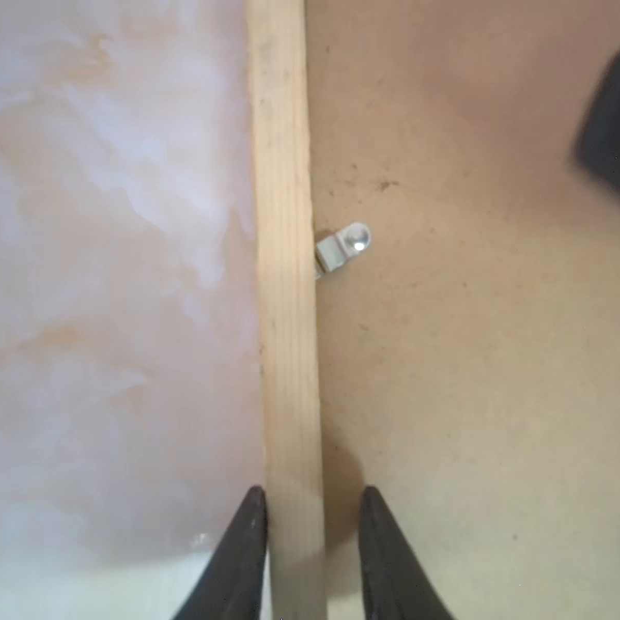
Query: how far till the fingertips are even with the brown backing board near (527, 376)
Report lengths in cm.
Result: 2.1 centimetres
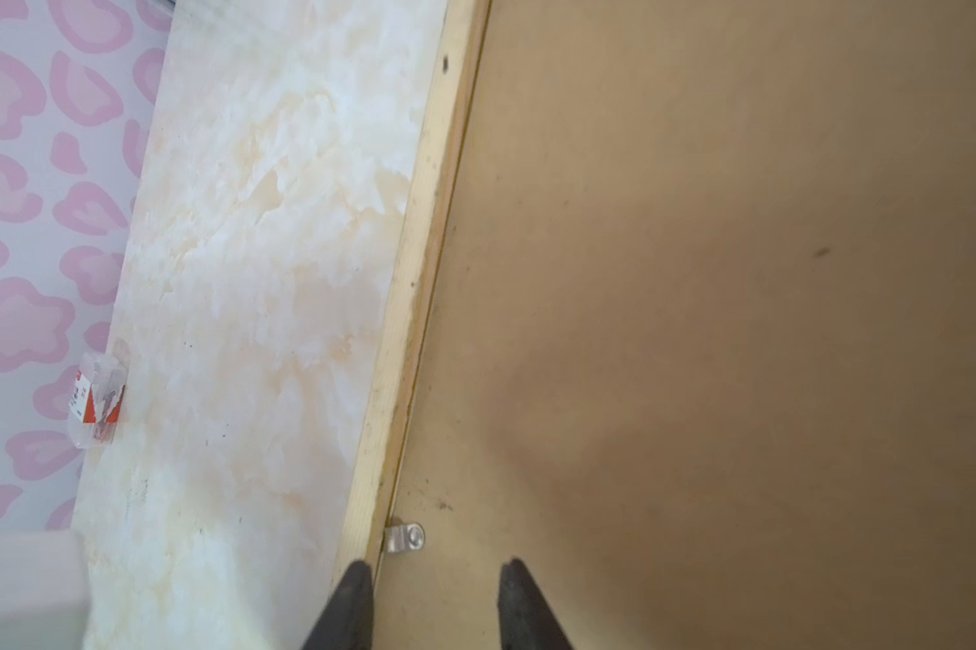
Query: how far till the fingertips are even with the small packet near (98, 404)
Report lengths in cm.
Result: 24.8 centimetres
